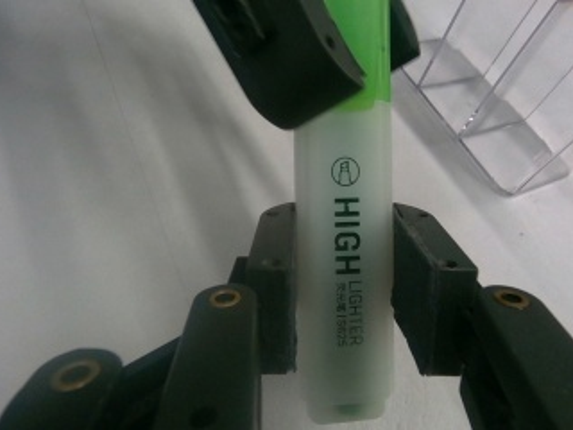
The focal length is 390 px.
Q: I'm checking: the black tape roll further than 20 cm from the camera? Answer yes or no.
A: Not in the image
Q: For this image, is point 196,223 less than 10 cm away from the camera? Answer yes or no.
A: No
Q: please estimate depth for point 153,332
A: Approx. 13.7 cm
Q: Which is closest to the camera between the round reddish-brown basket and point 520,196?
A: Round reddish-brown basket not found
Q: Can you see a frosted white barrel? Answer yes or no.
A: Yes
